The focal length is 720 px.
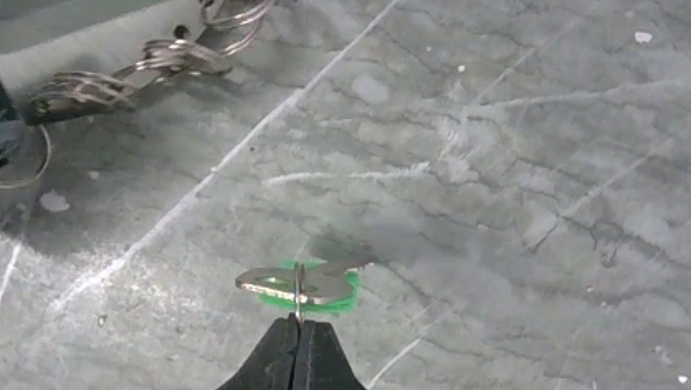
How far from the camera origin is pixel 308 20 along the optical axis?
201 mm

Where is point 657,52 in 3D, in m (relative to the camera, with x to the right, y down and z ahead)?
(0.083, -0.038, 0.195)

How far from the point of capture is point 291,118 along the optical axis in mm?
204

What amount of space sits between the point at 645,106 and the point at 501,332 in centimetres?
7.3

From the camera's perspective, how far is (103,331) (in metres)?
0.213

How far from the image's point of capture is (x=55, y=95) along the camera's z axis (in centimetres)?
20.4

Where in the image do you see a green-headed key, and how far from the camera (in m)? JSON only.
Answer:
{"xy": [304, 291], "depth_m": 0.203}

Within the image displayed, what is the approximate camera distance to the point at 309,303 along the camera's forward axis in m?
0.203

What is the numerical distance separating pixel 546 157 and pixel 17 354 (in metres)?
0.168

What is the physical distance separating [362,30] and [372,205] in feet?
0.158

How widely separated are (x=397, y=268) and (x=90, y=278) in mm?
92

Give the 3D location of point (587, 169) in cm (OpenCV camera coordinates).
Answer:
(6.6, -0.7, 19.9)

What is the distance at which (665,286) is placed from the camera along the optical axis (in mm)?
200

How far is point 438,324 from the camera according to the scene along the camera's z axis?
0.674 ft

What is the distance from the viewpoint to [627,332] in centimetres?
20.2
